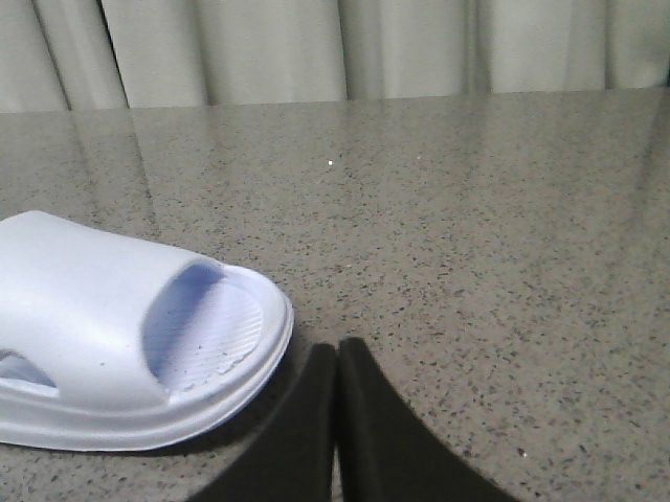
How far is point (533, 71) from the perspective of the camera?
0.57 metres

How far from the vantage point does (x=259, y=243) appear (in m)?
0.31

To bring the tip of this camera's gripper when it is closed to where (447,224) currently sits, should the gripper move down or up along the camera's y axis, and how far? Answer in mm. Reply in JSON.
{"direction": "up", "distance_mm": 42}

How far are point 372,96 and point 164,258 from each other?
0.45m

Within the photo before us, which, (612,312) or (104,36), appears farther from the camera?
(104,36)

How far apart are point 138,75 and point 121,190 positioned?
26.9 centimetres

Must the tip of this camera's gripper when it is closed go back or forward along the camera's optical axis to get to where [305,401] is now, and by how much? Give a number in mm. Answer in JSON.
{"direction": "back", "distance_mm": 30}

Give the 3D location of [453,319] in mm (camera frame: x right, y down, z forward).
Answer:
(53, 37, 238)

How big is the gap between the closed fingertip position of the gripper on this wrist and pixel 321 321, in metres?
0.13

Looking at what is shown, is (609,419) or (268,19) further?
(268,19)

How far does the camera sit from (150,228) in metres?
0.34

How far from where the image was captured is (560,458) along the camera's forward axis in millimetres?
172

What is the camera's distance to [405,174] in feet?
1.30

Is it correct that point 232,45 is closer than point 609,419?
No

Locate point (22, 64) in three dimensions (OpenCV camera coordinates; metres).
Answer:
(-0.375, -0.208, 0.612)

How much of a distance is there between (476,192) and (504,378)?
18.0 cm

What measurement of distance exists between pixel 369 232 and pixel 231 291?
0.11 metres

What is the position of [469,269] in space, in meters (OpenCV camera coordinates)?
(0.070, 0.016, 0.274)

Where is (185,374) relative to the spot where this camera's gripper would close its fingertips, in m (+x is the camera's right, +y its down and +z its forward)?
(-0.058, 0.018, 0.074)

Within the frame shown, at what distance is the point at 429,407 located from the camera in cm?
19.3

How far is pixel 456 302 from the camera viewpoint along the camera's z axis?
0.25 m

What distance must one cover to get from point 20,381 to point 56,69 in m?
0.56

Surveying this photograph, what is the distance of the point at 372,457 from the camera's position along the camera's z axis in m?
0.07

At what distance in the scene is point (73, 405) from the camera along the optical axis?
0.17 metres

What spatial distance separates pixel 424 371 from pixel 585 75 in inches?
19.30

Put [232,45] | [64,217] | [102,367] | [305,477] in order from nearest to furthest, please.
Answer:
[305,477] → [102,367] → [64,217] → [232,45]

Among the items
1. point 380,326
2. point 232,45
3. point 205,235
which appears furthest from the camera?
point 232,45
